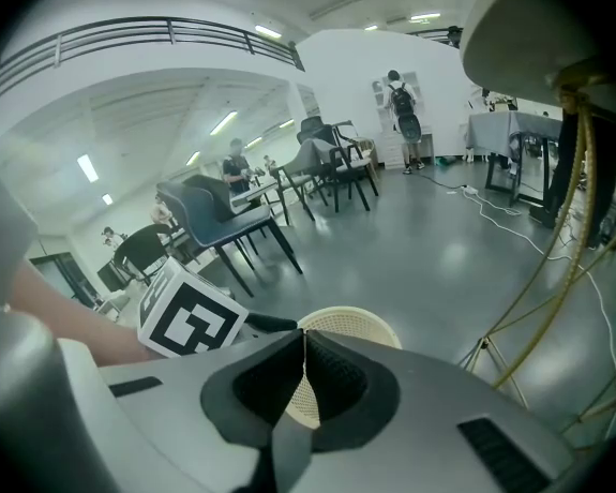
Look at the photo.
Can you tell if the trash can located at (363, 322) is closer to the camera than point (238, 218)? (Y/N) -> Y
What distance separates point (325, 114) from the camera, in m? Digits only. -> 3.541
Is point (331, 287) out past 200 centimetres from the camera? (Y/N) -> N
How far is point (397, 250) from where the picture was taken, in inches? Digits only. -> 37.3
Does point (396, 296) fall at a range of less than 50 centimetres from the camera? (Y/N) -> N
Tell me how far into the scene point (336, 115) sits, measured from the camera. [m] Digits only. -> 3.412
